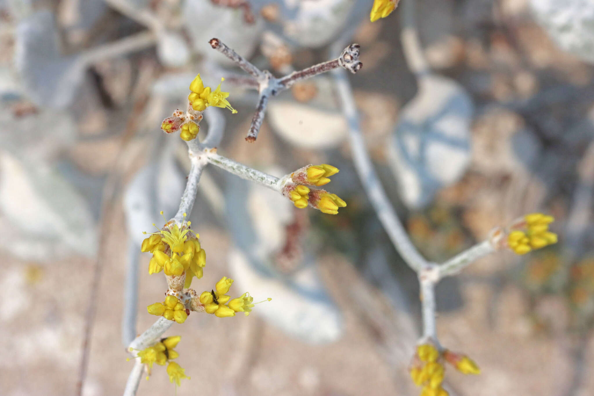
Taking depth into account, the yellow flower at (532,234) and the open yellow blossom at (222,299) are 1.5 inches apart.
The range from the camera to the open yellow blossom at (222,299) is 2.7 inches.
